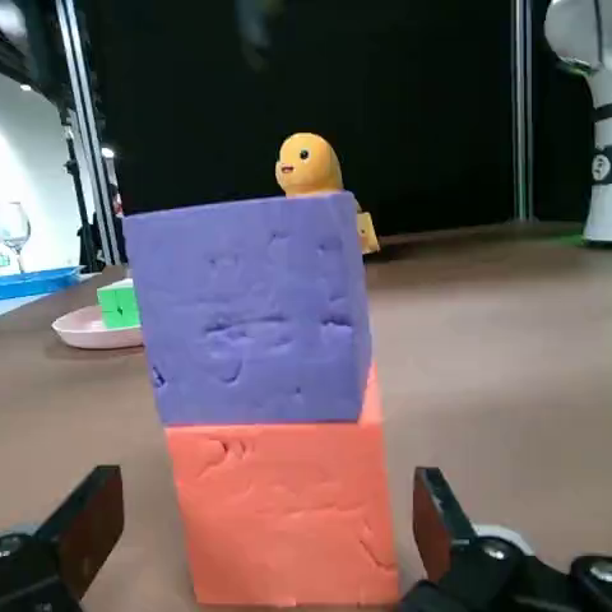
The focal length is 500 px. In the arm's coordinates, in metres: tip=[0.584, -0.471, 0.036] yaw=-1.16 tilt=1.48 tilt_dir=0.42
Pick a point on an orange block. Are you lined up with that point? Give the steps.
Orange block: at (277, 528)
Where the gripper would land if lowered vertically: (288, 577)
Offset right in the image ≈ 0.001 m
Offset up in the image ≈ -0.013 m, ignoring height (the point only appears above the landing spot because of the viewpoint)
Image right, in the arm's axes = (cos(yaw), sin(yaw)) = (cos(-1.16), sin(-1.16)) = (0.399, -0.917)
Image up, in the arm's axes = (-sin(yaw), cos(yaw)) = (0.917, 0.399)
Move = offset right · image right + offset up · image up = 0.001 · (0.399, -0.917) + (-0.013) · (0.917, 0.399) = (-0.012, -0.006) m
Target = tip + move = (0.584, -0.471) + (-0.012, -0.006) = (0.572, -0.477) m
Length of the move = √((-0.012)² + (-0.006)²) = 0.013 m
Lined up (within 0.02 m)? 0.013 < 0.02, so yes
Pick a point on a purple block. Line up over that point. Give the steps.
Purple block: at (251, 313)
Where the gripper would land if lowered vertically: (288, 577)
Offset right in the image ≈ 0.003 m
Offset up in the image ≈ -0.013 m, ignoring height (the point only appears above the landing spot because of the viewpoint)
Image right, in the arm's axes = (cos(yaw), sin(yaw)) = (cos(-1.16), sin(-1.16)) = (0.399, -0.917)
Image up, in the arm's axes = (-sin(yaw), cos(yaw)) = (0.917, 0.399)
Move = offset right · image right + offset up · image up = 0.003 · (0.399, -0.917) + (-0.013) · (0.917, 0.399) = (-0.011, -0.008) m
Target = tip + move = (0.584, -0.471) + (-0.011, -0.008) = (0.573, -0.479) m
Length of the move = √((-0.011)² + (-0.008)²) = 0.014 m
Lined up before the move (within 0.02 m)? 0.014 < 0.02, so yes
